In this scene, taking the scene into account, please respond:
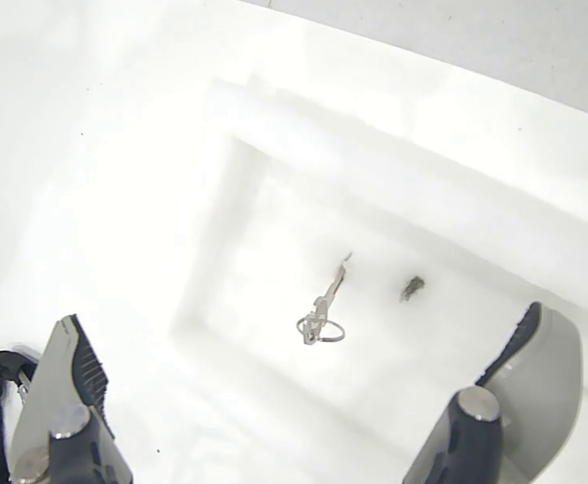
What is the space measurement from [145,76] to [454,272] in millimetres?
217

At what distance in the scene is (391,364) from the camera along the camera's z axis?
19.6cm

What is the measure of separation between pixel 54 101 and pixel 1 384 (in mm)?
292

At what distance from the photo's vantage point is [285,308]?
0.707ft

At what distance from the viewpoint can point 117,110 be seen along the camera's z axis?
0.855 feet

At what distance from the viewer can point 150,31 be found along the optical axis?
24.2 cm

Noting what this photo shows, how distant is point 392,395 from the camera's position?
197 mm

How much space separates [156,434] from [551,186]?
0.321m

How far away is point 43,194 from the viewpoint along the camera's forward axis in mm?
301

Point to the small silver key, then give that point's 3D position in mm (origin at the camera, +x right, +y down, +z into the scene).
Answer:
[325,305], at (15, 35, 205)

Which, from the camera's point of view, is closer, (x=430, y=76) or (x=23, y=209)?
(x=430, y=76)

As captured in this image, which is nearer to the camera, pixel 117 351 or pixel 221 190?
pixel 221 190

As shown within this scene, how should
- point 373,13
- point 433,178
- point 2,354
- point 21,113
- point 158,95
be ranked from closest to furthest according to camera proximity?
1. point 433,178
2. point 158,95
3. point 21,113
4. point 2,354
5. point 373,13

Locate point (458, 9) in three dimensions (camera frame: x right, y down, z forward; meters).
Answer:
(0.284, -0.405, 0.702)

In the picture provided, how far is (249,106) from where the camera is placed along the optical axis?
0.184 m

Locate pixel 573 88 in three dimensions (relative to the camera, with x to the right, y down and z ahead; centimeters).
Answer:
(46.3, -25.7, 65.0)

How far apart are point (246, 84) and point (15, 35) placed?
20.2 centimetres

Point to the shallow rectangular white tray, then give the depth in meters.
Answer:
(373, 288), 0.196 meters

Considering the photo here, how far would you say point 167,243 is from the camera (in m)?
0.262
